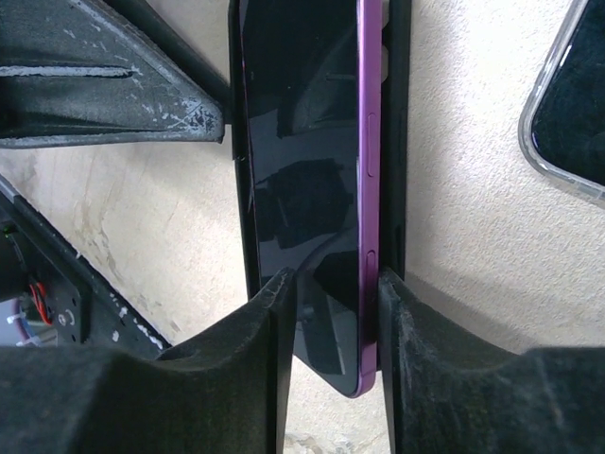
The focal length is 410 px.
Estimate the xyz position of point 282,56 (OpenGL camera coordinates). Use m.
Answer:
(-0.007, 0.062, -0.151)

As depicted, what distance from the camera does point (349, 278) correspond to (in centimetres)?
14.3

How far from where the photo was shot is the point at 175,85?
0.480 feet

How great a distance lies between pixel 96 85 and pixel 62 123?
0.020m

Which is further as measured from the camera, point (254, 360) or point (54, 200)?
point (54, 200)

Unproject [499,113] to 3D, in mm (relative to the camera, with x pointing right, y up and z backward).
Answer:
(60, 35, -120)

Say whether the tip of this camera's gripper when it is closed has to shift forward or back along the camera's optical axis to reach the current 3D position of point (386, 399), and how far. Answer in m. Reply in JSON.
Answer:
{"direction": "back", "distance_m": 0.021}

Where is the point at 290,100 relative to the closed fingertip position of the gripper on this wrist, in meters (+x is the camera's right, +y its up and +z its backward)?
(-0.017, 0.064, -0.002)

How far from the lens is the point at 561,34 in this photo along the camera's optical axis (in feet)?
0.322

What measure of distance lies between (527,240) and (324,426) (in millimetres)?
140

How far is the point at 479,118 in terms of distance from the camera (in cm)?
12.4

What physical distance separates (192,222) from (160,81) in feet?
0.325

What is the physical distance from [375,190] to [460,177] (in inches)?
1.13

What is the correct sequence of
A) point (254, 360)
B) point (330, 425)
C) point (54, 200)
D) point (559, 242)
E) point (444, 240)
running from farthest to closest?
1. point (54, 200)
2. point (330, 425)
3. point (444, 240)
4. point (559, 242)
5. point (254, 360)

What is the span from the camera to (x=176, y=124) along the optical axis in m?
0.153

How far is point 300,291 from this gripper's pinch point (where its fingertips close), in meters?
0.022

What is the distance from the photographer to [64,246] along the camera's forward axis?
34.6cm

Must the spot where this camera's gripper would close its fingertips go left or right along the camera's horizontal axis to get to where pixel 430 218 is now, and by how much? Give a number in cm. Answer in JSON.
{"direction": "right", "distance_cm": 3.3}

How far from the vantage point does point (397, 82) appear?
0.442ft

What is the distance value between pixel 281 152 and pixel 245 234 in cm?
4.6

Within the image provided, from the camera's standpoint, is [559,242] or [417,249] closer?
[559,242]

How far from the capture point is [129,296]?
0.301 meters

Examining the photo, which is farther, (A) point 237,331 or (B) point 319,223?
(B) point 319,223

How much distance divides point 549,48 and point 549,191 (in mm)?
40

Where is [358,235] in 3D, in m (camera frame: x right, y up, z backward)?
(0.019, -0.003, -0.137)

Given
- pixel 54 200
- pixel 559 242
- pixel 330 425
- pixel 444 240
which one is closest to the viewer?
pixel 559 242

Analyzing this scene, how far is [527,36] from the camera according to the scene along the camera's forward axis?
0.362 ft
